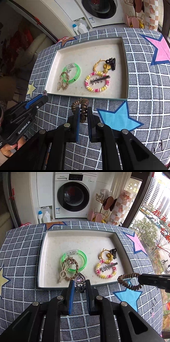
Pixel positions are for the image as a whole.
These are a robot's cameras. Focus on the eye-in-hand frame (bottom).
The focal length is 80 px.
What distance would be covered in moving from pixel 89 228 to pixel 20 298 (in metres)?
0.392

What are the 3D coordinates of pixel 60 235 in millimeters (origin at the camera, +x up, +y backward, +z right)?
(88, -301, -97)

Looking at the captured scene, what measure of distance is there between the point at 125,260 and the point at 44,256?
290 mm

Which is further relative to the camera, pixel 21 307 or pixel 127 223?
pixel 127 223

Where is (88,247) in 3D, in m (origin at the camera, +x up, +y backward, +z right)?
(0.037, -0.299, 0.013)

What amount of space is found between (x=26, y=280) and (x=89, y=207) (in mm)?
1409

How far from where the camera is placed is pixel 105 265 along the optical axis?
26.1 centimetres

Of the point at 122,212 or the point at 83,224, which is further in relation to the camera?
the point at 122,212

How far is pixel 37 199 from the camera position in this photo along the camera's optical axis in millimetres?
845

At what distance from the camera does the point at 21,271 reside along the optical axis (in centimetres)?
20.3

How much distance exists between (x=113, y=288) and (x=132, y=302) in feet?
0.313

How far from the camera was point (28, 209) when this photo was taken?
70.5 centimetres

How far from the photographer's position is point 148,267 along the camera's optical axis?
0.313 m

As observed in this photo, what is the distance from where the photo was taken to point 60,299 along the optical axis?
7.3 cm

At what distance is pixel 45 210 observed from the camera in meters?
1.061

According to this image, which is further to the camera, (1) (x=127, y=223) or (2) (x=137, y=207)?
(1) (x=127, y=223)

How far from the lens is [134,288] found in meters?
0.135
